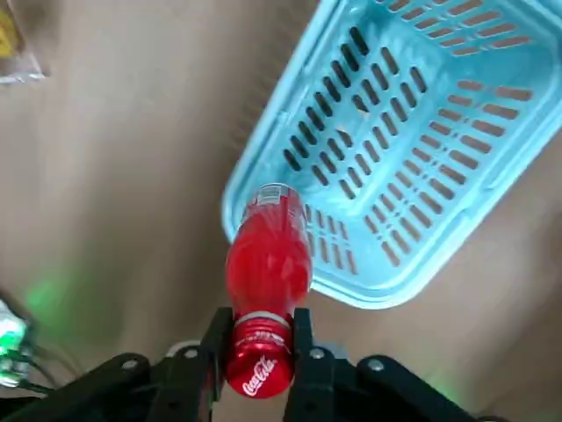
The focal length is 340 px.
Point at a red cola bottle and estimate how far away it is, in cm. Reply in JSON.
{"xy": [268, 261], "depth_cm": 16.2}
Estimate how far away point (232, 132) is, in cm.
47.3
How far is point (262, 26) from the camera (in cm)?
42.0
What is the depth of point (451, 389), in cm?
69.9
